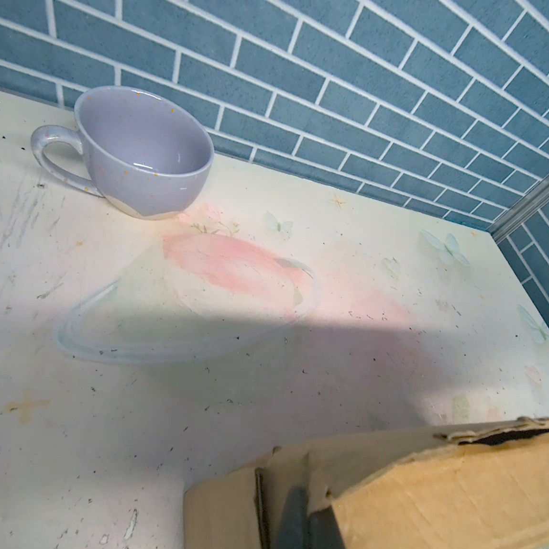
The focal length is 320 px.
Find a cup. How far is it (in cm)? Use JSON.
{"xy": [143, 146], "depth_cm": 35.1}
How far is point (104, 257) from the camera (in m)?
0.31
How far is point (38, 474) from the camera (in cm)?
21.1
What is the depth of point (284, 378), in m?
0.33
